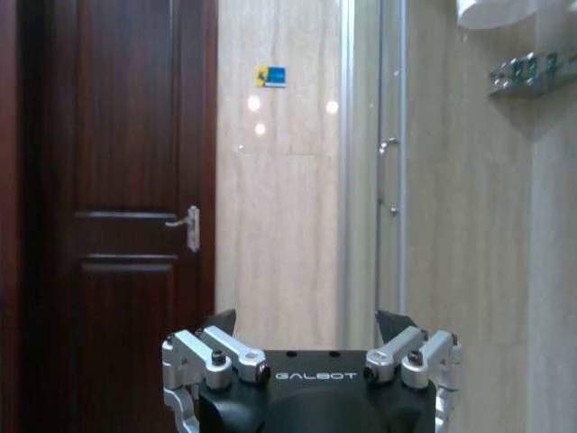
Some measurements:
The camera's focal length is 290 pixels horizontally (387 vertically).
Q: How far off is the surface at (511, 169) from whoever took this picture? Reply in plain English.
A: The surface at (511, 169) lies at roughly 1.29 metres from the camera.
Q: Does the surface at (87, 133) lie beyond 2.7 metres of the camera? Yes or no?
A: no
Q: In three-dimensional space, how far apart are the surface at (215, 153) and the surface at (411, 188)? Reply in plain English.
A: From the surface at (215, 153) to the surface at (411, 188) it is 0.83 metres.
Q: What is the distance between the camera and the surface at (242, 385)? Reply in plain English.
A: The estimated depth of the surface at (242, 385) from the camera is 0.12 metres.
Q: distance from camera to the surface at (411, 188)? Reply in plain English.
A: Seen from the camera, the surface at (411, 188) lies at a depth of 1.25 metres.
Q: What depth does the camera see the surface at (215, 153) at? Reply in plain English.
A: From the viewpoint of this photo, the surface at (215, 153) is 1.17 metres away.
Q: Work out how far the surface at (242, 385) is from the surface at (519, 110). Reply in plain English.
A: The real-world distance between the surface at (242, 385) and the surface at (519, 110) is approximately 1.62 metres.
